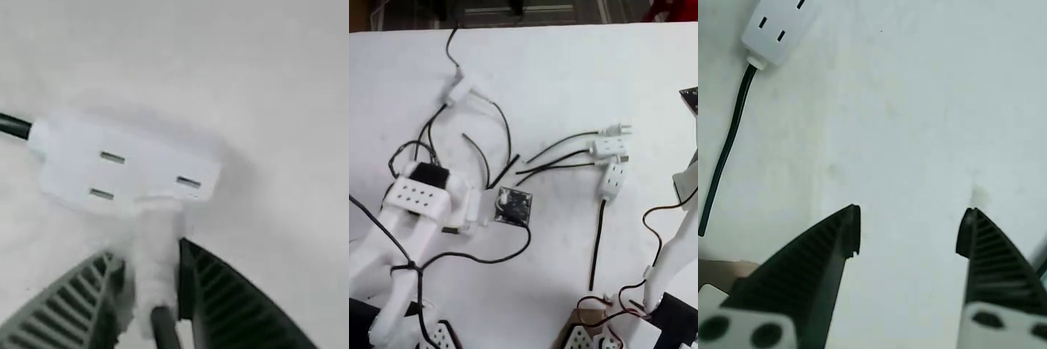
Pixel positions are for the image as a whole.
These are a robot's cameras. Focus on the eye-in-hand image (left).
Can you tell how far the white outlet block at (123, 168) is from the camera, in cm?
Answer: 15.1 centimeters.
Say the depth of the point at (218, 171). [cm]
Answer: I'd say 15.0 centimeters.
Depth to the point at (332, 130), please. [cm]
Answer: I'd say 15.2 centimeters.
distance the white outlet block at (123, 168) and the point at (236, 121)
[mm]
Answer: Best guess: 36 millimeters.
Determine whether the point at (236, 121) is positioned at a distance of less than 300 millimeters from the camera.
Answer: yes
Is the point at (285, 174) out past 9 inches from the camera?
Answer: no
